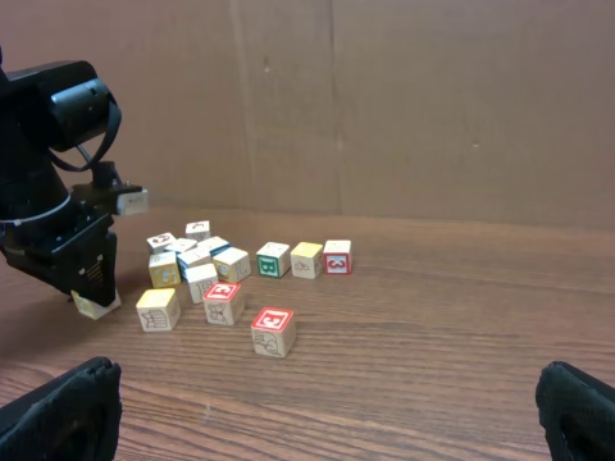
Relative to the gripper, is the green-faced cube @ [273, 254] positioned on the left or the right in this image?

left

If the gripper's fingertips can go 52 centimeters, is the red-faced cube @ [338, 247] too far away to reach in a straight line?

nope

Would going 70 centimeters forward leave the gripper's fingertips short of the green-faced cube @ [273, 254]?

nope

